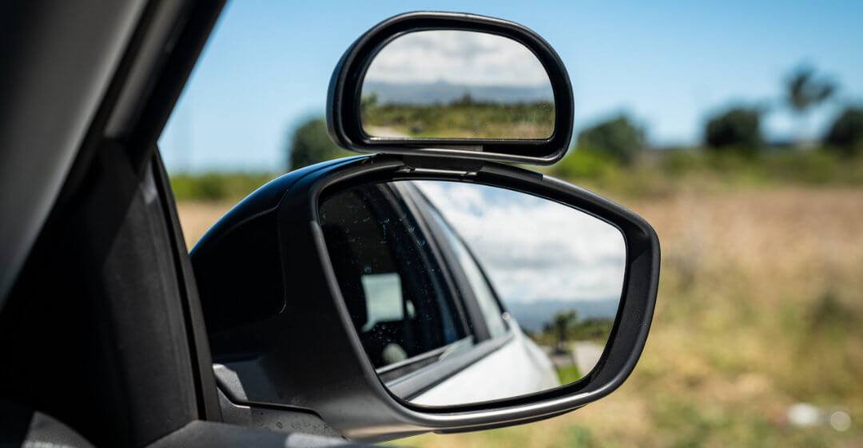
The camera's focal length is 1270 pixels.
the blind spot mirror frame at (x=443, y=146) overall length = 12 cm
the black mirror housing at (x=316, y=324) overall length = 22 cm
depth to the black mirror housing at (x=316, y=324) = 61 cm
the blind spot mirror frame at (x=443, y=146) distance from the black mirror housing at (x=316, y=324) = 11 cm
